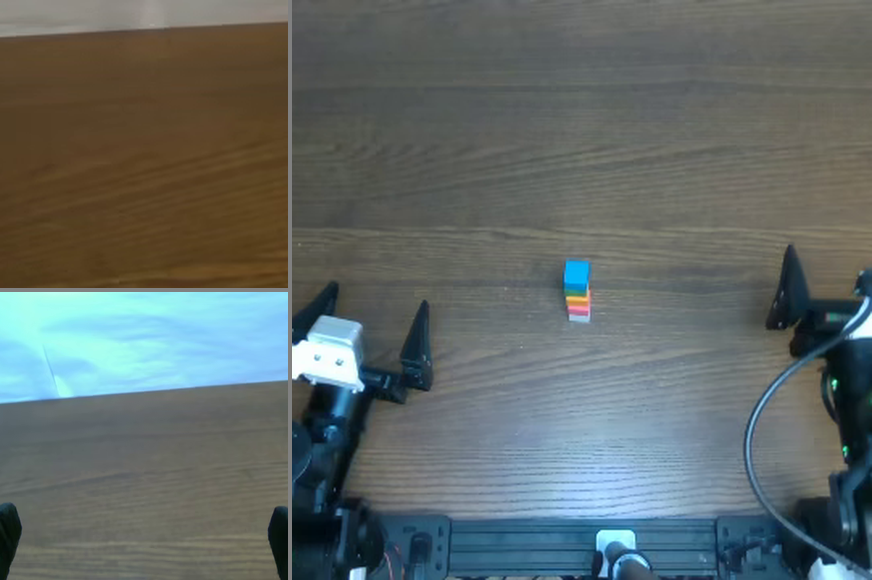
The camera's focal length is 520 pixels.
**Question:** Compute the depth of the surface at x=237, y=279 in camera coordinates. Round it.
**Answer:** 0.35 meters

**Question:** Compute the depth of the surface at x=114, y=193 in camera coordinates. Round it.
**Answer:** 0.40 meters

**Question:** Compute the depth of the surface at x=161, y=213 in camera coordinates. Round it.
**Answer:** 0.39 meters

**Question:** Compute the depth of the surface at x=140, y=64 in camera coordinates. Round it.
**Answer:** 0.60 meters

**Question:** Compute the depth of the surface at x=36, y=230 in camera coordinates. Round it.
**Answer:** 0.36 meters

